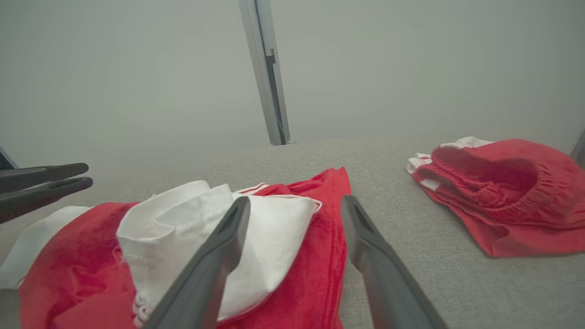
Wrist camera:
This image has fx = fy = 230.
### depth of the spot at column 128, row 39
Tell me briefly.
The estimated depth of the spot at column 128, row 39 from the camera is 0.574 m.

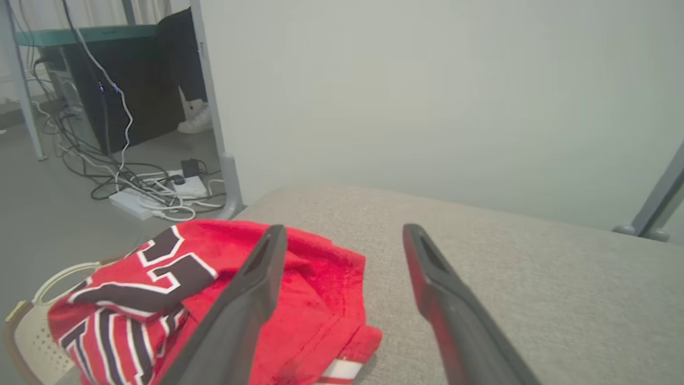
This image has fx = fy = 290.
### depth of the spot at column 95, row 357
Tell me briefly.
The estimated depth of the spot at column 95, row 357 from the camera is 0.147 m.

